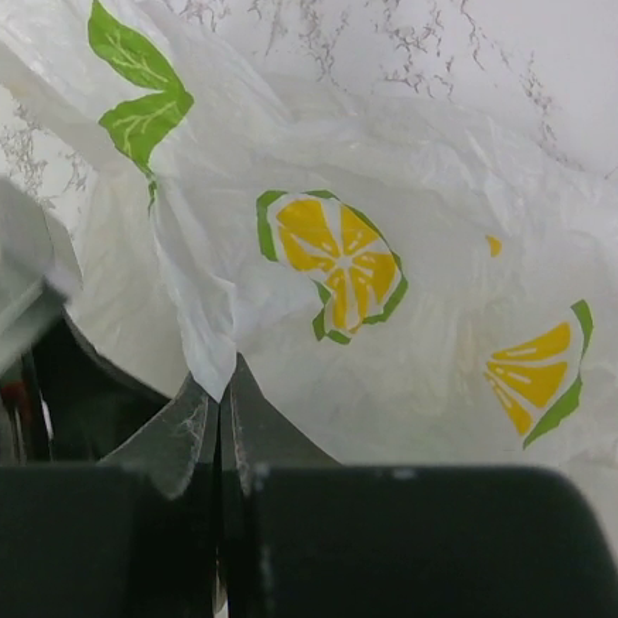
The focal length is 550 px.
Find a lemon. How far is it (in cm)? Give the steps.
Position in the image: (533, 376)
Edges: (533, 340), (575, 409)
Apparent span = √((575 - 533)² + (409 - 340)²) = 81 px
True span ≈ 4.2 cm
Depth = focal length · true span / apparent span = 550 · 4.2 / 81 = 28.5 cm
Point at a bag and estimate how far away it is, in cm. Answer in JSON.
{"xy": [436, 293], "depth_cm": 30.5}
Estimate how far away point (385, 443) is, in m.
0.289
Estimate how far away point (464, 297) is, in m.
0.304
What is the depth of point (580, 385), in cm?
29.3
